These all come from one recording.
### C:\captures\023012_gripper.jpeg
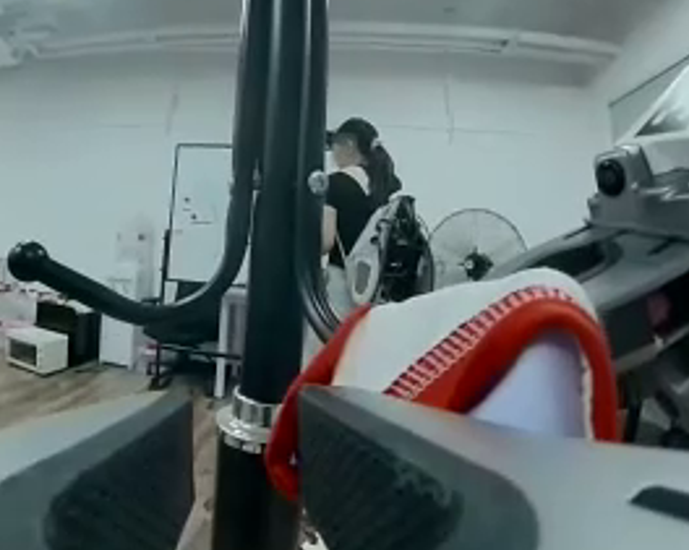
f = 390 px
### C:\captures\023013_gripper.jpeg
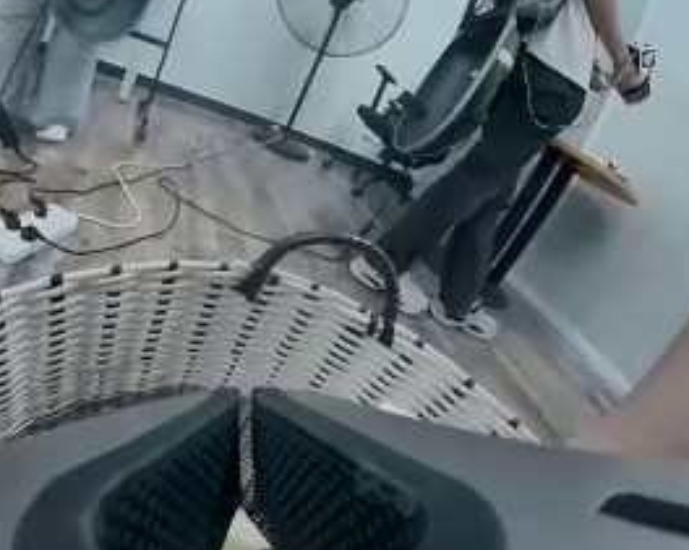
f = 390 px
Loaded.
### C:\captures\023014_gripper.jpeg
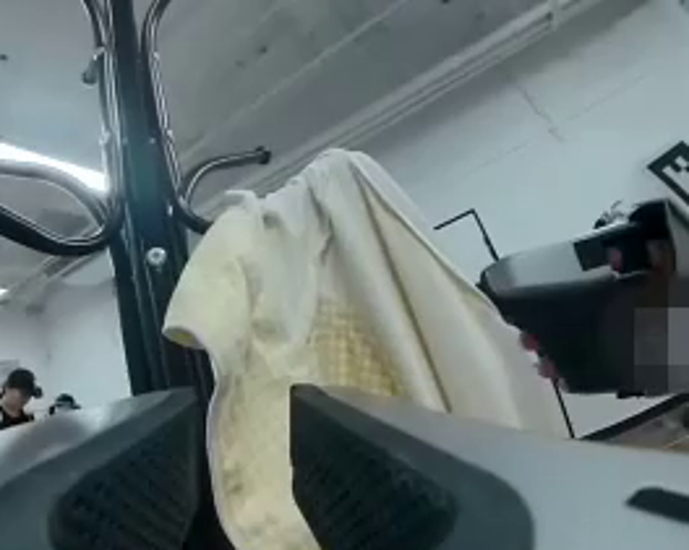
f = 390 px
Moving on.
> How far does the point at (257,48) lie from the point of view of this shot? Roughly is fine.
Roughly 10 ft.
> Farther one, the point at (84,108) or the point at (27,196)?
The point at (27,196).
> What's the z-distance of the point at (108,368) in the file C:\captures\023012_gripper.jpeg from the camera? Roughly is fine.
Roughly 9 ft.
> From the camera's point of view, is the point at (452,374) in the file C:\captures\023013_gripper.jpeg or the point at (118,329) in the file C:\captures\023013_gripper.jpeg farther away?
The point at (452,374) in the file C:\captures\023013_gripper.jpeg.
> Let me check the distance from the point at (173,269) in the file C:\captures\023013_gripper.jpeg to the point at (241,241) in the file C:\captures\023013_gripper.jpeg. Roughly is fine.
Roughly 3 ft.
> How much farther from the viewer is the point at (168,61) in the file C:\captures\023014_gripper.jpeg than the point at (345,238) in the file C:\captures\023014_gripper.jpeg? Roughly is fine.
Roughly 8 ft.
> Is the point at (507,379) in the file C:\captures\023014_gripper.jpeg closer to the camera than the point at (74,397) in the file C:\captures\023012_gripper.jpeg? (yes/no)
Yes.
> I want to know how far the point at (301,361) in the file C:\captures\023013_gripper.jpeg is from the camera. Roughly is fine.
Roughly 1 ft.
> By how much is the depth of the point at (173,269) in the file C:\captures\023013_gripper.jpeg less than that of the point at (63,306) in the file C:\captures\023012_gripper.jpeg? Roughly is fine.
8 ft.
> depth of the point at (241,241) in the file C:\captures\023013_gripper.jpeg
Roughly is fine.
Roughly 4 ft.
